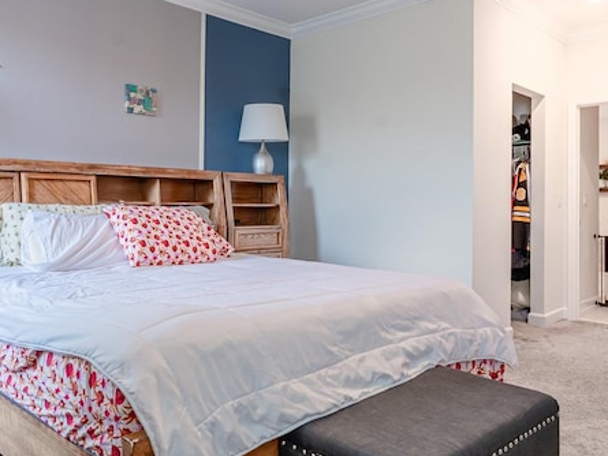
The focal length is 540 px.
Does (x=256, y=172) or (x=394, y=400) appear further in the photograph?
(x=256, y=172)

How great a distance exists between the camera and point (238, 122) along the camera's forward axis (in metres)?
4.33

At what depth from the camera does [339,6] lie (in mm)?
4177

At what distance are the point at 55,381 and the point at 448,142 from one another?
305 centimetres

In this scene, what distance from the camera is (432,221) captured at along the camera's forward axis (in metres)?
3.88

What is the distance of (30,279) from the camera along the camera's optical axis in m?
2.15

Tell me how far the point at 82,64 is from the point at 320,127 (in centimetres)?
200

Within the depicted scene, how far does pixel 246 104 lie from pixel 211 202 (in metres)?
0.97

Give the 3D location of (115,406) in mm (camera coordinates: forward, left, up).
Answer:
(1291, 458, -432)

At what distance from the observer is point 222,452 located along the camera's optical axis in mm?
1324

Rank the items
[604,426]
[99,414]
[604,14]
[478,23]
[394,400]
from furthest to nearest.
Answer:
[604,14] > [478,23] > [604,426] > [394,400] > [99,414]

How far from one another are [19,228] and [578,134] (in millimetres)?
4586

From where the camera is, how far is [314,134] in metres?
4.61

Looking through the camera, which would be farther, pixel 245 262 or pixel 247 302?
pixel 245 262

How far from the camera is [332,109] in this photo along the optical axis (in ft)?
14.7

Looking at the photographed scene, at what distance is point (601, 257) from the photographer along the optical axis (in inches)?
231

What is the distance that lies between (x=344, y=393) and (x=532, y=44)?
3.78 metres

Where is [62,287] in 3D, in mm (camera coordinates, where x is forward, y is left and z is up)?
(1991, 918, -225)

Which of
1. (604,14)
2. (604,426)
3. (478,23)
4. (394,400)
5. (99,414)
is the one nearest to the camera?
(99,414)

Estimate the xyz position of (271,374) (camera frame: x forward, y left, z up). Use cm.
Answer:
(150, 9, -41)

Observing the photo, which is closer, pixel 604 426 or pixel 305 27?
pixel 604 426

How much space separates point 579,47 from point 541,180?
1.24 metres

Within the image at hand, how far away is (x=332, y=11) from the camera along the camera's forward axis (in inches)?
169
